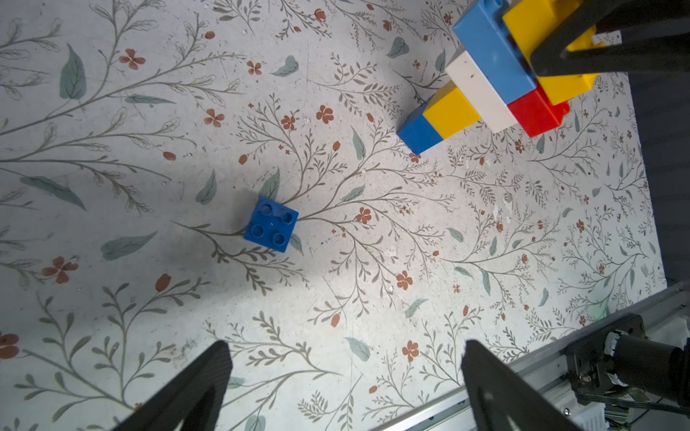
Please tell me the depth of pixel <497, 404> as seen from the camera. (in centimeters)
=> 7.4 cm
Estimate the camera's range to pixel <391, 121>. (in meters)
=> 0.253 m
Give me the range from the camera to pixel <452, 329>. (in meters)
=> 0.257 m
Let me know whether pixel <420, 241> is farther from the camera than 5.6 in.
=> yes
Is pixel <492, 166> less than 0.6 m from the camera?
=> yes
